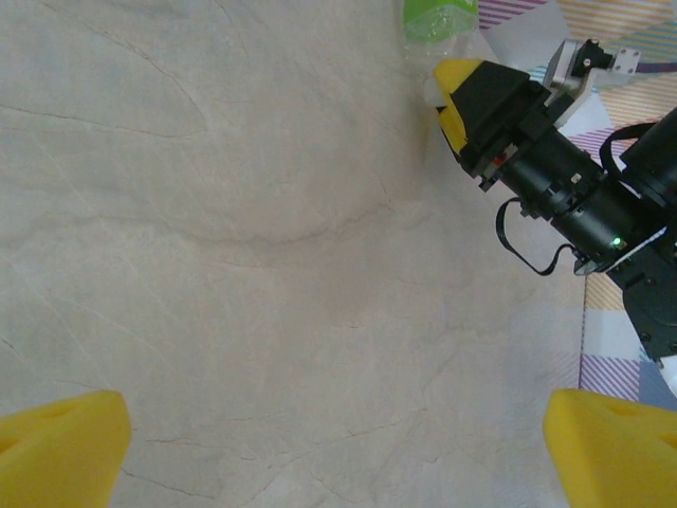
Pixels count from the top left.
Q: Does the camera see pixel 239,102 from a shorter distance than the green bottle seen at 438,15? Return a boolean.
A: True
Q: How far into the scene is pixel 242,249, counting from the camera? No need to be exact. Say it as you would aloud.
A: Ten inches
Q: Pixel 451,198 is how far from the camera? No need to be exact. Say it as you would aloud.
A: Seventeen inches
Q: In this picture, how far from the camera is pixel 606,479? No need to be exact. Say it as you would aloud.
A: Three inches
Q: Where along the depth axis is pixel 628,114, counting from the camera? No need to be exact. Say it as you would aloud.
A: Twenty-three inches
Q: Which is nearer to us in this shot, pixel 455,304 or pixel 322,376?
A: Pixel 322,376
